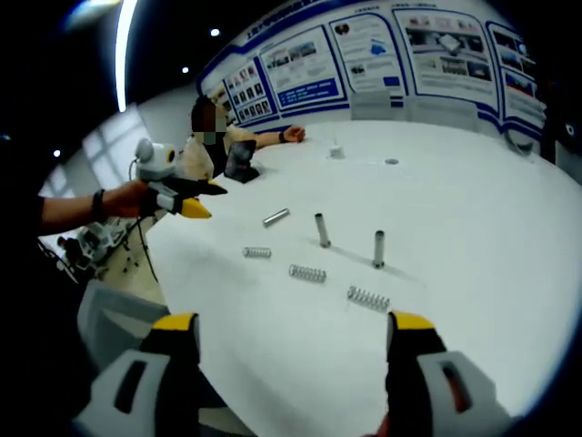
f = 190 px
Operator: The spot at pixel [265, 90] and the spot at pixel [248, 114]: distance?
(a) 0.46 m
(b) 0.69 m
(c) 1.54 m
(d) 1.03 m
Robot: (b) 0.69 m
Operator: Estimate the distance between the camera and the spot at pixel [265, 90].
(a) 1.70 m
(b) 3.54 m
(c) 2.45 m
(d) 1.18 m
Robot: (c) 2.45 m
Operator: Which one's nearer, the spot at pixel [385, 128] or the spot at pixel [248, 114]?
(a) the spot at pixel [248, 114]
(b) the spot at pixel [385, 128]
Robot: (b) the spot at pixel [385, 128]
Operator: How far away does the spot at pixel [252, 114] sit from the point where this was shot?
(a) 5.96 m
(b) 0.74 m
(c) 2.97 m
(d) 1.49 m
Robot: (c) 2.97 m
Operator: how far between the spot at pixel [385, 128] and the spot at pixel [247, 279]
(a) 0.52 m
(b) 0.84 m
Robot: (b) 0.84 m
